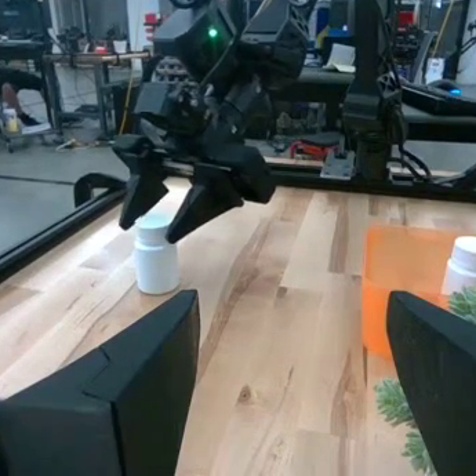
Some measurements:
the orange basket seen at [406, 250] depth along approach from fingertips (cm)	33.3
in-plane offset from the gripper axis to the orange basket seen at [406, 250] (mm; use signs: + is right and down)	[145, 120]
